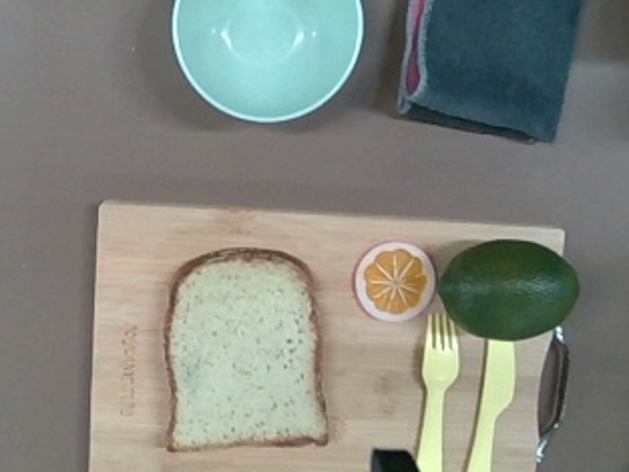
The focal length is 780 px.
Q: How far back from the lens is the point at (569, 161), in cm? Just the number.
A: 58.5
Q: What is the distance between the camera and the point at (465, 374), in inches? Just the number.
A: 23.2
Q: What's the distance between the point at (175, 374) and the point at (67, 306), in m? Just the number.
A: 0.093
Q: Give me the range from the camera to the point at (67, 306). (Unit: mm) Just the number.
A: 552
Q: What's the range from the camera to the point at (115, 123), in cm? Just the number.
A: 53.3
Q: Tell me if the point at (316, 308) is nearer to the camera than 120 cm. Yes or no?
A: yes
